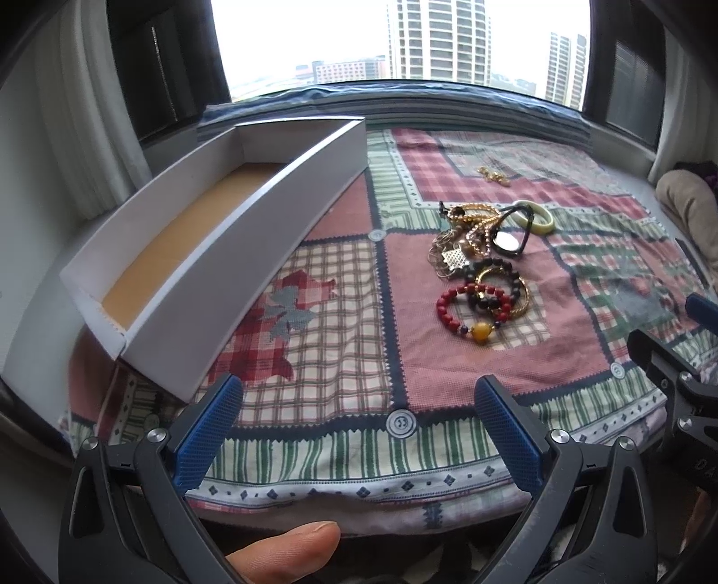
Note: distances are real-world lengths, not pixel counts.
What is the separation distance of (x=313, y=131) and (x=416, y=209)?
259mm

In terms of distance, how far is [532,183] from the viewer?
0.42 meters

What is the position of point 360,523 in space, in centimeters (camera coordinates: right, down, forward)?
(0.3, 16.5, 15.4)

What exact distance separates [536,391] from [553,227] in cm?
28.1

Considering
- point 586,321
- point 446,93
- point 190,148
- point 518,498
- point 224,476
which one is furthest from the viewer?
point 190,148

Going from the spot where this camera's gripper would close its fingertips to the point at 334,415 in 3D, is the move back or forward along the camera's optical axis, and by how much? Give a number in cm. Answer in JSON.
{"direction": "forward", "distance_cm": 6.9}

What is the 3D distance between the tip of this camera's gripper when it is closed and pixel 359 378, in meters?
0.10

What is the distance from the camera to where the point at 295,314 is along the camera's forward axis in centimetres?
28.0

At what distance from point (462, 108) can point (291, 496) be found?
82.1 centimetres

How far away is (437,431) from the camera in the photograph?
191 millimetres

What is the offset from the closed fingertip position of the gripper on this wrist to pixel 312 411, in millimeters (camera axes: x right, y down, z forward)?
(-35, 57, 78)

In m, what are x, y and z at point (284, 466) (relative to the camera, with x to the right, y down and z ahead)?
(-0.055, 0.128, 0.178)

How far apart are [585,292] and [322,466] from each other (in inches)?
13.92

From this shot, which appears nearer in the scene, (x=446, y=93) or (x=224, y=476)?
(x=224, y=476)

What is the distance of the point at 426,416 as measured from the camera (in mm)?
196

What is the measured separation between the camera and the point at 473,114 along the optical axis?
0.57 m

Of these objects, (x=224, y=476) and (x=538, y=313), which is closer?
(x=224, y=476)

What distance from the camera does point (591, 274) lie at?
27.6cm

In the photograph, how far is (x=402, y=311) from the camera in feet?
0.89

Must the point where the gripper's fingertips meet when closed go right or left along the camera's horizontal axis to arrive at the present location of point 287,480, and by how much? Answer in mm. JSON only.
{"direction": "left", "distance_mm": 48}

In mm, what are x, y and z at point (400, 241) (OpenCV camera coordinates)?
(55, -70, 338)

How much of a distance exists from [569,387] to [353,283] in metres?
0.25

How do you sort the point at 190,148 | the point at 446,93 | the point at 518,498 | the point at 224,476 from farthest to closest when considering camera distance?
1. the point at 190,148
2. the point at 446,93
3. the point at 224,476
4. the point at 518,498

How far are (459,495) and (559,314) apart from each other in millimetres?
217

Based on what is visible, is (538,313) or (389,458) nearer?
(389,458)

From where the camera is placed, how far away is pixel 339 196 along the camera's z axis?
42.2cm

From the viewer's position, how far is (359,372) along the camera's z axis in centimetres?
22.8
